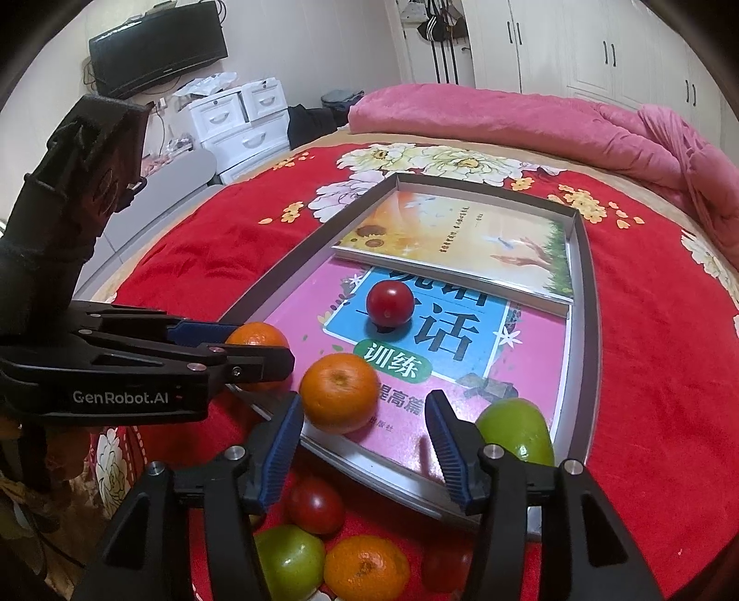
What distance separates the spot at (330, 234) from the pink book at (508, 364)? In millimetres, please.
187mm.
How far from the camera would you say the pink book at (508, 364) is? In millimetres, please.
156mm.
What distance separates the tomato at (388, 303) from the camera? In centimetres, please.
17.2cm.
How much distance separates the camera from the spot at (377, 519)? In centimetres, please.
11.5cm.
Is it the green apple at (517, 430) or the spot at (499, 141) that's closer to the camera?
The green apple at (517, 430).
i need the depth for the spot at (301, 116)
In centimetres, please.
126.4cm.
